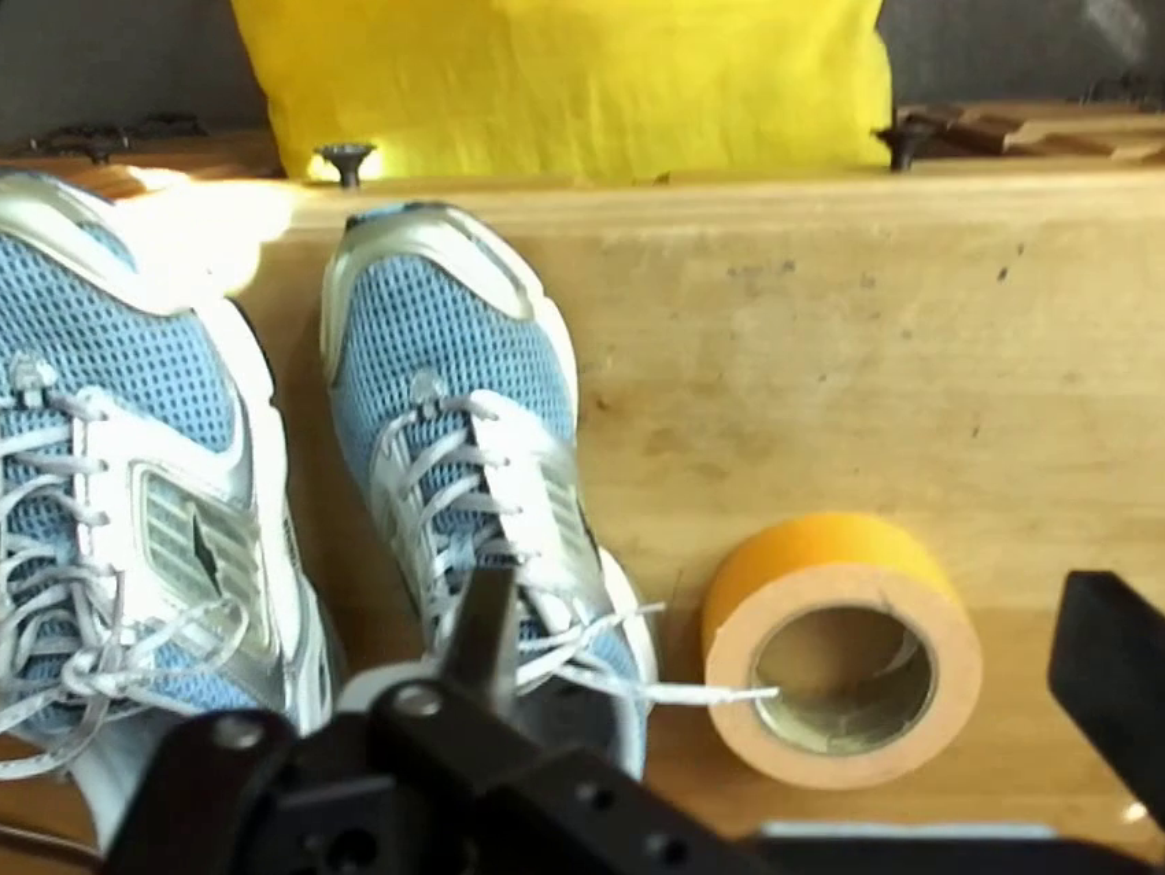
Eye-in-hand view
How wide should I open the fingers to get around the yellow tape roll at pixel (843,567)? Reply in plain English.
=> The estimated width of the yellow tape roll at pixel (843,567) is 11.4 cm.
